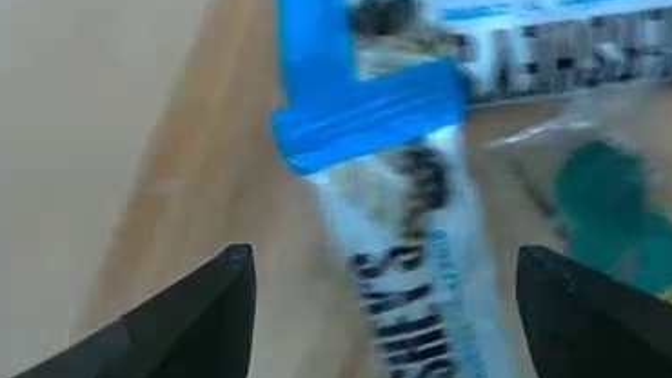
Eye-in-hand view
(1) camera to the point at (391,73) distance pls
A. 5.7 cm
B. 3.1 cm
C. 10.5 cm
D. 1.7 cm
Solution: C
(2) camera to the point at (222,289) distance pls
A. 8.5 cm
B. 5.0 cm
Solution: A
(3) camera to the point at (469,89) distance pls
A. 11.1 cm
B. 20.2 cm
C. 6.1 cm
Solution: A
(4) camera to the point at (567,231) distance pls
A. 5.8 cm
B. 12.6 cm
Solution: B
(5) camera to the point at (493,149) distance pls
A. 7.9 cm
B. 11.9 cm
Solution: B
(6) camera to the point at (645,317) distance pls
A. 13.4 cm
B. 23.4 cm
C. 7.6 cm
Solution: C
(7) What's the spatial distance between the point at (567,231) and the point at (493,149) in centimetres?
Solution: 2.6 cm
